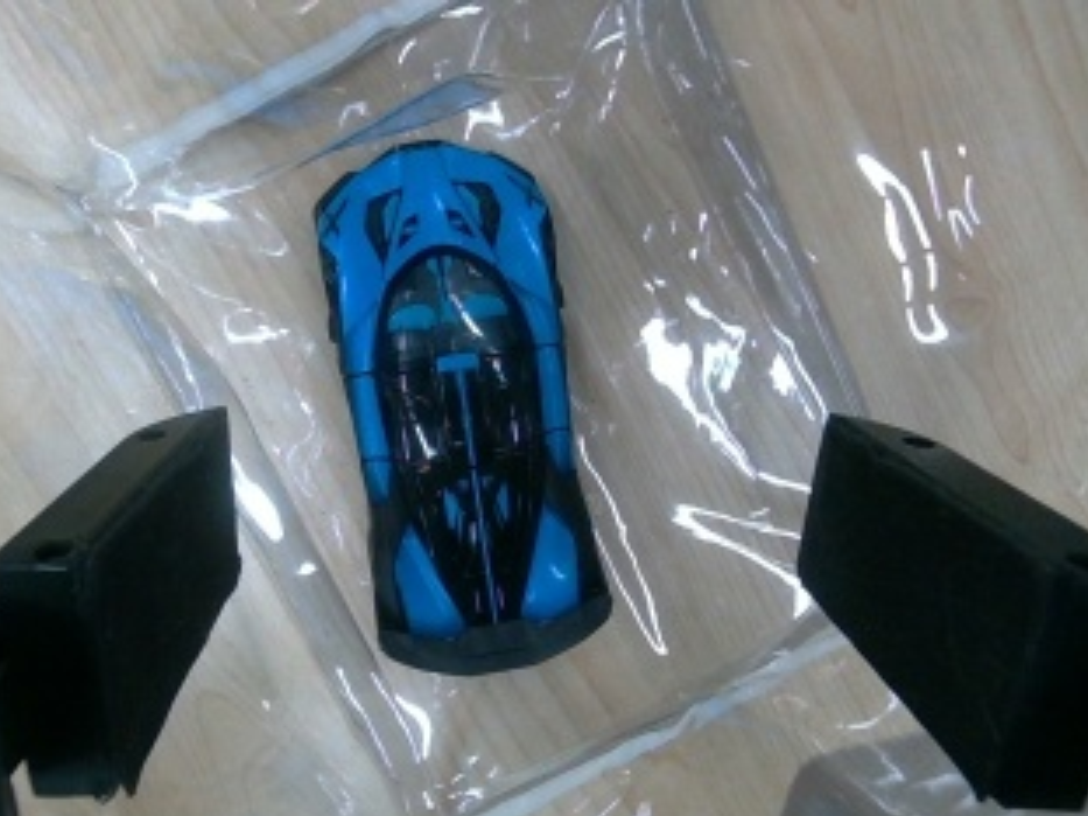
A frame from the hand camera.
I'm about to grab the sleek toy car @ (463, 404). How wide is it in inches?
approximately 2.5 in
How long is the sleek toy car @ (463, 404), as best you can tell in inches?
approximately 6.0 in
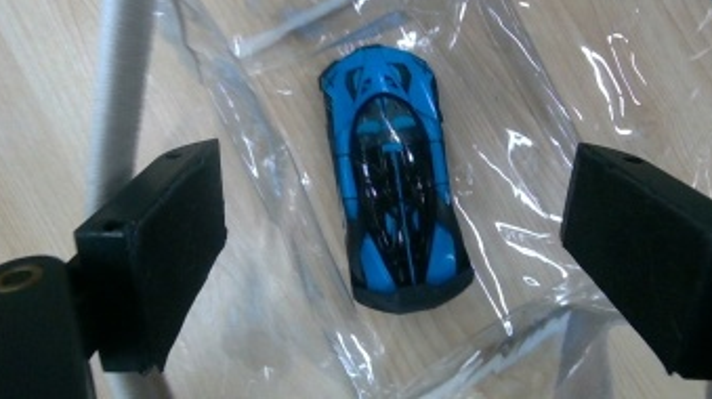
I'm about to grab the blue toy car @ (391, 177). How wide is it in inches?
approximately 2.5 in
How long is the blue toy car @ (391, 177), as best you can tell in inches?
approximately 6.0 in
